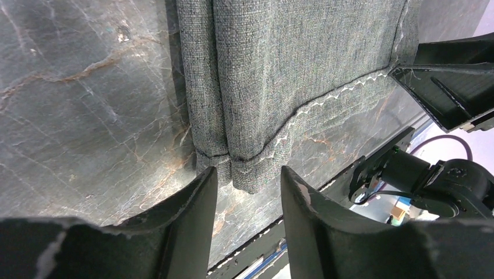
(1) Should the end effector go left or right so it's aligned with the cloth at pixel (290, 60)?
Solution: right
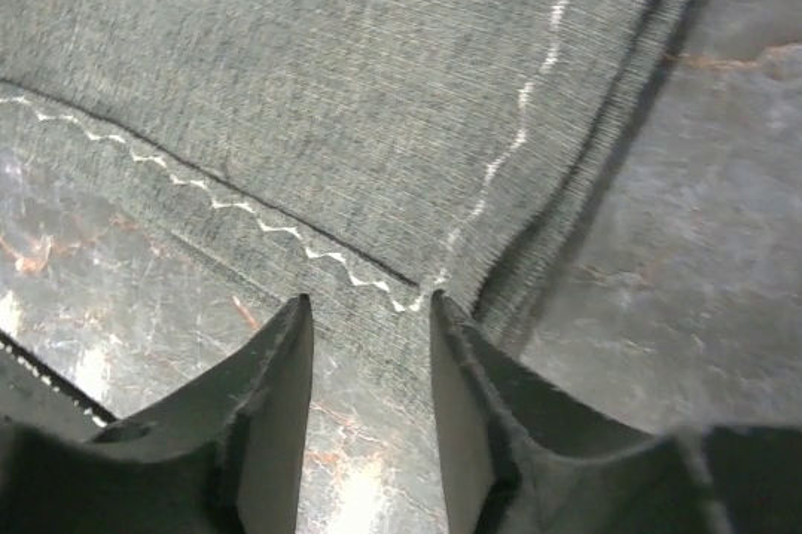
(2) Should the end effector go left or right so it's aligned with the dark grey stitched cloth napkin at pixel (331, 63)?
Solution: left
